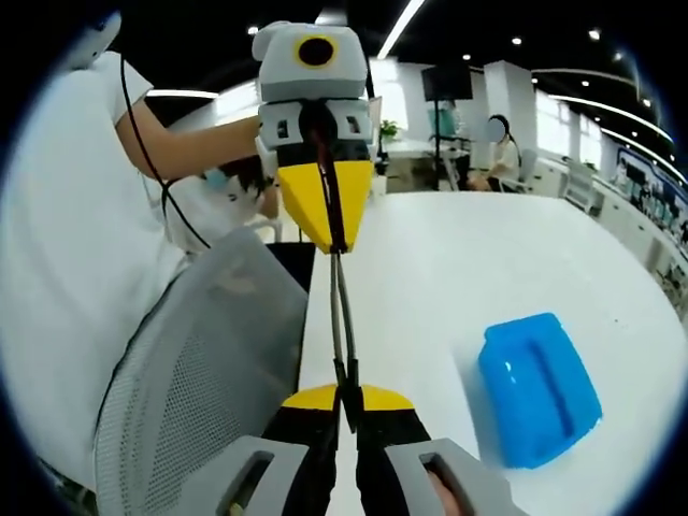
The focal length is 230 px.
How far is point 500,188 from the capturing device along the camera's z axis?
1664mm

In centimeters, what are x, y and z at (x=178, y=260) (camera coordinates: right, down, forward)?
(-20.6, -1.8, 22.4)

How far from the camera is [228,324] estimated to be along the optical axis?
0.797 feet

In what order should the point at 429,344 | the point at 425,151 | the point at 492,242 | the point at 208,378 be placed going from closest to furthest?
1. the point at 208,378
2. the point at 429,344
3. the point at 492,242
4. the point at 425,151

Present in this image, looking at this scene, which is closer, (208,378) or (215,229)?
(208,378)

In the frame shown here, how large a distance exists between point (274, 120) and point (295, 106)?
0.071 feet

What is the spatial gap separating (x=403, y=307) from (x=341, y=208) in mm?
258

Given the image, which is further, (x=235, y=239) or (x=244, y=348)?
(x=235, y=239)

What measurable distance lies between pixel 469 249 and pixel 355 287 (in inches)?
10.15

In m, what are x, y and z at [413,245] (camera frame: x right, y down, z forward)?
(0.140, -0.062, 0.463)

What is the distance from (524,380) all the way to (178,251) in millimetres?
462

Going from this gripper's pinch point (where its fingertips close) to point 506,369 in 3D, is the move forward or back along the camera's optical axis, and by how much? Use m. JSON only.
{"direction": "forward", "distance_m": 0.045}

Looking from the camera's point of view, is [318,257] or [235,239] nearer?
[235,239]

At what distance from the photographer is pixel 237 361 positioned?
0.229 metres

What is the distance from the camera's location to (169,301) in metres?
0.188

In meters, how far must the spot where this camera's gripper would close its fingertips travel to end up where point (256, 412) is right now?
0.168

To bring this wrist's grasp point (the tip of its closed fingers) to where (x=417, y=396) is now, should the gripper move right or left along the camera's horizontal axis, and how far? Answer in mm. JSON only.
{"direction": "right", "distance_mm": 74}

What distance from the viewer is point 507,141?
1421 millimetres

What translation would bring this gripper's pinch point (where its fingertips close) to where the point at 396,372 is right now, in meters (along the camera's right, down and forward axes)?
(0.054, 0.053, 0.122)

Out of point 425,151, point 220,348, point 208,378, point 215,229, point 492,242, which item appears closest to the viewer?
point 208,378

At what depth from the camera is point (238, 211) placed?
0.800 m

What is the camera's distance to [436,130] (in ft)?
4.686

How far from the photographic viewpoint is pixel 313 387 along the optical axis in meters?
0.244

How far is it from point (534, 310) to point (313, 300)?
1.220 ft

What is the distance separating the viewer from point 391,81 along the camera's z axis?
2.939 meters

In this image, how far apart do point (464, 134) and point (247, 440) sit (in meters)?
2.175

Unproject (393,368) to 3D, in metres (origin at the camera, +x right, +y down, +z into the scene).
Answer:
(0.056, 0.112, 0.253)
